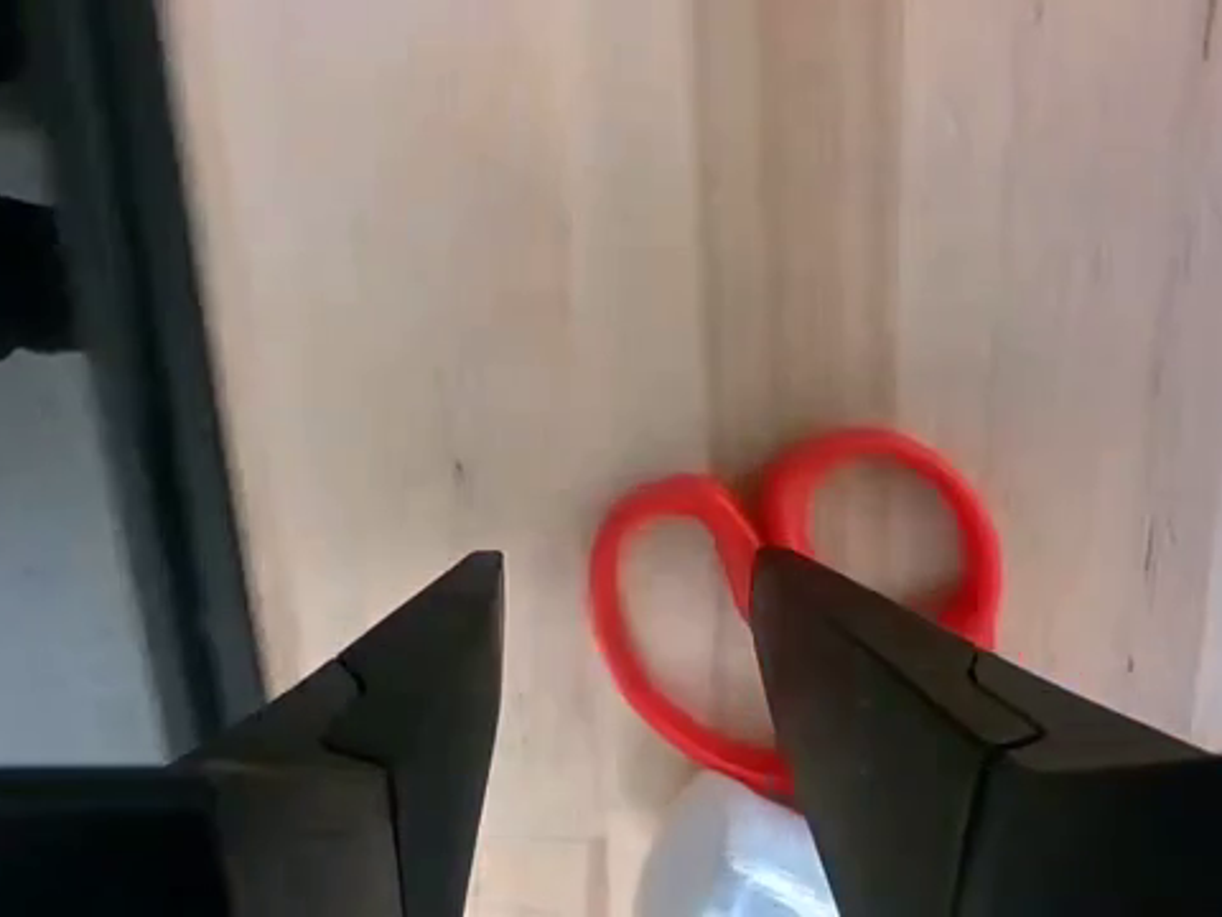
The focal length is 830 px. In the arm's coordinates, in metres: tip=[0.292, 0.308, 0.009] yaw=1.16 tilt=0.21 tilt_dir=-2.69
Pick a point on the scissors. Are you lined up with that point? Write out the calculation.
Scissors: pixel (686, 495)
Going straight down, the gripper lands at: (651, 562)
Offset right in the image ≈ 0.005 m
Offset up in the image ≈ 0.011 m
Image right, in the arm's axes = (cos(yaw), sin(yaw)) = (cos(1.16), sin(1.16)) = (0.399, 0.917)
Image up, in the arm's axes = (-sin(yaw), cos(yaw)) = (-0.917, 0.399)
Move = offset right * image right + offset up * image up = 0.005 * (0.399, 0.917) + 0.011 * (-0.917, 0.399) = (-0.008, 0.009) m
Target = tip + move = (0.292, 0.308) + (-0.008, 0.009) = (0.284, 0.317) m
Distance to move = sqrt((-0.008)^2 + 0.009^2) = 0.012 m
Lined up (within 0.02 m)? 0.012 < 0.02, so yes
